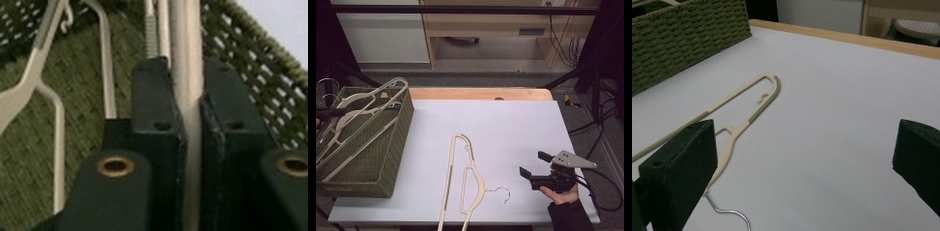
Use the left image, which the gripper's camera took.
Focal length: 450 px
Could you tell me how far apart the spot at (194, 96) and the spot at (82, 186) really are in centimetres? Return JSON.
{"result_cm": 3.4}

Need depth of the spot at (82, 186) from the camera. In centimetres, please. Return JSON.
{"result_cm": 6.9}

Which has more distance from the camera: the spot at (285, 67) or the spot at (115, 52)? Return JSON.
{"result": "spot at (115, 52)"}

distance camera the spot at (25, 217)
In centimetres, please. Return JSON.
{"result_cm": 31.0}

